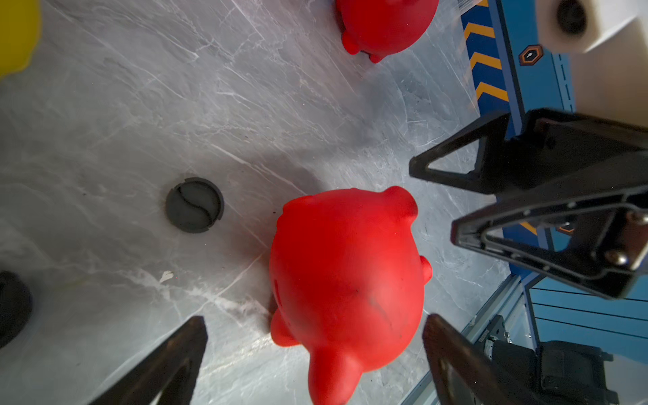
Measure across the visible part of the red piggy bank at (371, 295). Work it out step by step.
Real size ≈ 8.9 cm
Endpoints: (275, 297), (423, 294)
Apparent size = √((423 - 275)² + (297 - 294)²) = 148 px
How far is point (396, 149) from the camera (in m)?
0.328
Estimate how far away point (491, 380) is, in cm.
6.3
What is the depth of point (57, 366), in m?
0.114
